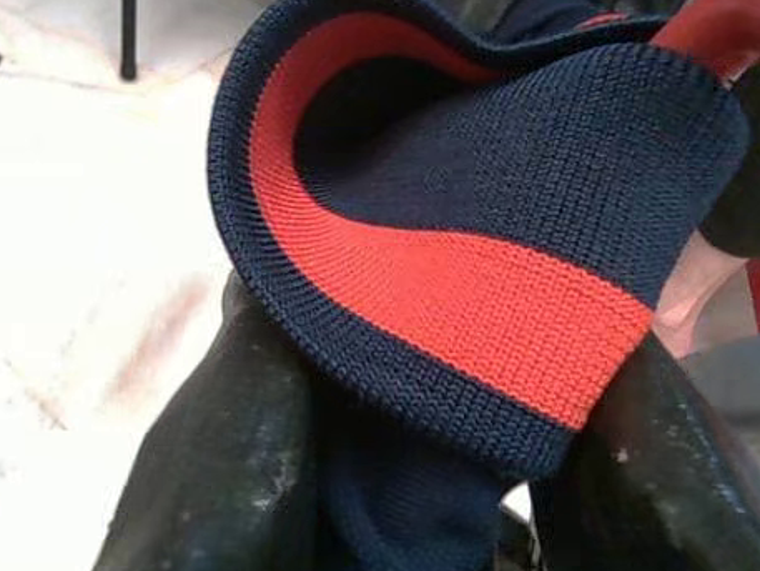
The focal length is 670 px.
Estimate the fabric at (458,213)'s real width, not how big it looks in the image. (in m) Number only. 0.049
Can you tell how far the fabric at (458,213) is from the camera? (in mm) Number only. 69
